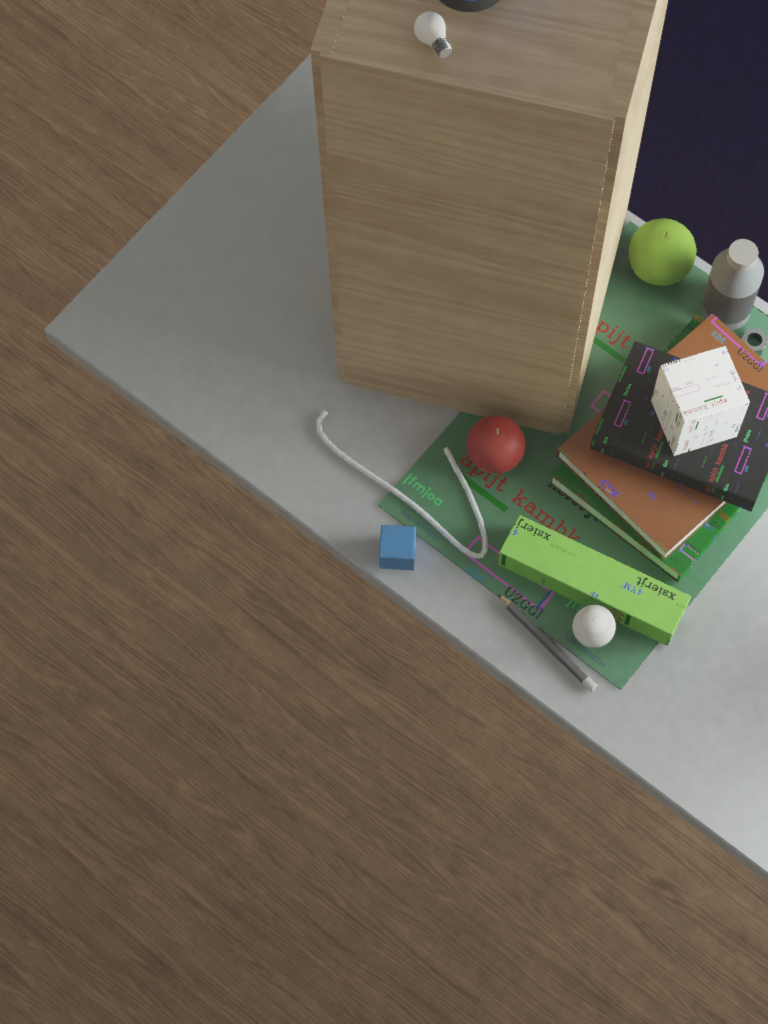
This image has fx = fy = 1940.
depth to the spot at pixel [98, 887] - 2.82m
depth to the cube located at [397, 547] - 1.96m
depth to the box located at [699, 400] - 1.89m
depth to the spot at pixel [703, 242] - 2.59m
depth to the pencil located at [548, 644] - 1.95m
